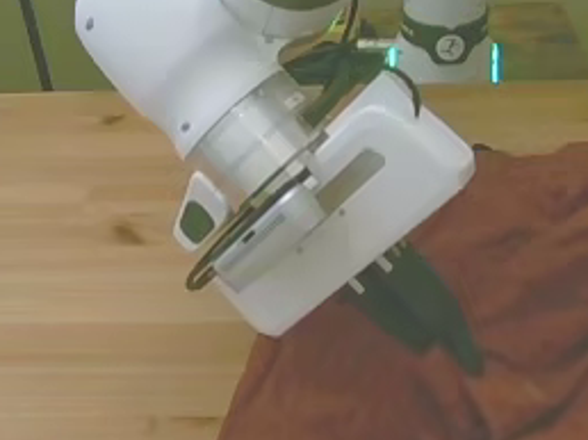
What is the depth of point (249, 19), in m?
0.562
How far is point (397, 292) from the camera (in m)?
0.553
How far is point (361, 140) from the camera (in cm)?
51.6
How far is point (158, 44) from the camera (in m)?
0.529
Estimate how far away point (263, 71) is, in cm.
54.1
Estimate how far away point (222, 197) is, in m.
0.548
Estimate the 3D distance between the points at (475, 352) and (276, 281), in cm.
13.3
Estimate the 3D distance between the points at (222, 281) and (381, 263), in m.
0.115
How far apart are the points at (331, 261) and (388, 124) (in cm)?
10.4
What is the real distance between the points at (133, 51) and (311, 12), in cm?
10.8
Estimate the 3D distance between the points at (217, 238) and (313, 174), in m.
0.085
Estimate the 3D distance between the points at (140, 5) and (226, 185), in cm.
11.9
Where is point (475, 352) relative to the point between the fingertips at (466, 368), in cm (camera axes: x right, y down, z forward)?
0.5, -1.1, -0.4
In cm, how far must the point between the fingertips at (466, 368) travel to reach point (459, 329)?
2.7
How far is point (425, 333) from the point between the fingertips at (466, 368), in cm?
3.4
